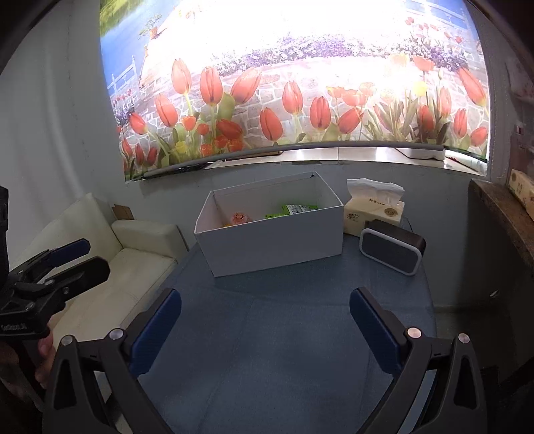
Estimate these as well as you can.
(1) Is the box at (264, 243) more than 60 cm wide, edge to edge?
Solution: no
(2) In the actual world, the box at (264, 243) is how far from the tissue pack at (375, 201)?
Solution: 26.8 cm
